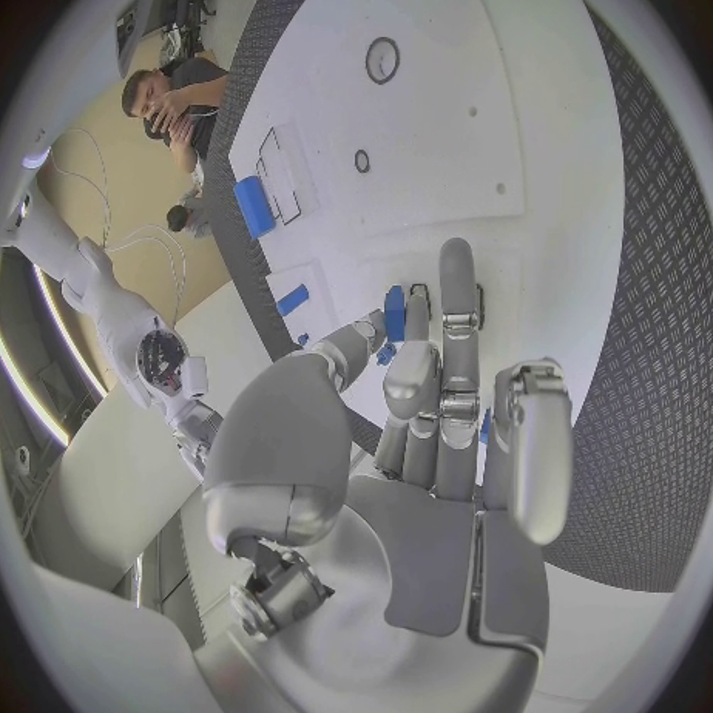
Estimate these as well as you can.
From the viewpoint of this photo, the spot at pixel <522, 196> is 0.063 meters away.
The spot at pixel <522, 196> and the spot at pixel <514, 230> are 0.017 meters apart.
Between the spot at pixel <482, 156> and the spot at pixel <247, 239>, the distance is 0.375 meters.
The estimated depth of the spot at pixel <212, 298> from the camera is 1.198 meters.
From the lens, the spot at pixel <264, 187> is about 0.198 meters away.
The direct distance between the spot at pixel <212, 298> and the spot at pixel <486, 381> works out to 1.542 meters.
